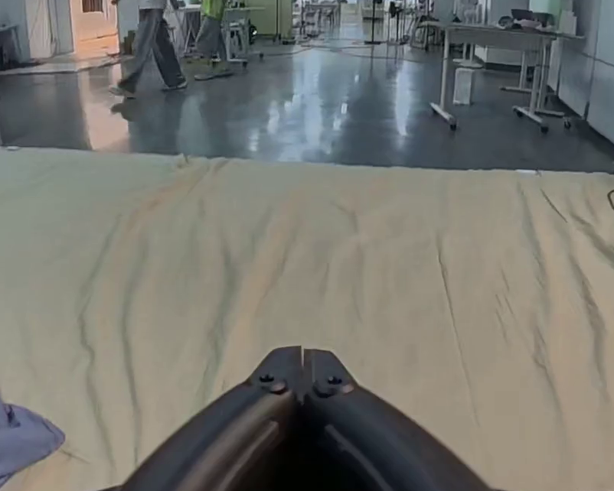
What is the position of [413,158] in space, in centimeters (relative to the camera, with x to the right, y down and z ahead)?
(61.2, -48.4, 240.5)

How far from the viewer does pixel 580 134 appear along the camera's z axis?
2.91 m

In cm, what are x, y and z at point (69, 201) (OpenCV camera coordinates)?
(-47.7, -7.4, 79.1)

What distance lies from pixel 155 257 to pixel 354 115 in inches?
113.59

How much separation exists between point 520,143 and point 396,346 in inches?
105.27

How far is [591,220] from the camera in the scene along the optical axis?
2.381 feet

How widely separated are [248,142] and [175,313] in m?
2.35

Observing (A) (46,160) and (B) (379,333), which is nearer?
(B) (379,333)

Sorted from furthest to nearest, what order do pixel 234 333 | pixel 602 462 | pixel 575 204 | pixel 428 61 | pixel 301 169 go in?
pixel 428 61, pixel 301 169, pixel 575 204, pixel 234 333, pixel 602 462

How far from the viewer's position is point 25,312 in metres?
0.50

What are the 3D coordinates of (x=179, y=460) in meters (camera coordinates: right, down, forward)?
(-0.021, 0.038, 0.069)

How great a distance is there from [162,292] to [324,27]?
21.719 ft

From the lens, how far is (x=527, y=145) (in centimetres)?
264.2

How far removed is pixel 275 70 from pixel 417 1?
9.430 ft

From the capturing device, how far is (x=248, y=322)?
52.5 centimetres

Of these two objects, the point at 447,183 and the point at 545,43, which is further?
the point at 545,43

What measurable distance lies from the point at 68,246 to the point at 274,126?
2.56 metres

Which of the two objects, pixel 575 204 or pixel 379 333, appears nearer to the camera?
pixel 379 333

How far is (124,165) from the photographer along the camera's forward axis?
96.2 centimetres

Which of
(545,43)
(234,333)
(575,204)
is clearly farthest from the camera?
(545,43)

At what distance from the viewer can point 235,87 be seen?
4.16 metres

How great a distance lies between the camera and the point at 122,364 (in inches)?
17.65

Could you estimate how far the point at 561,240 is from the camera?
0.67 meters
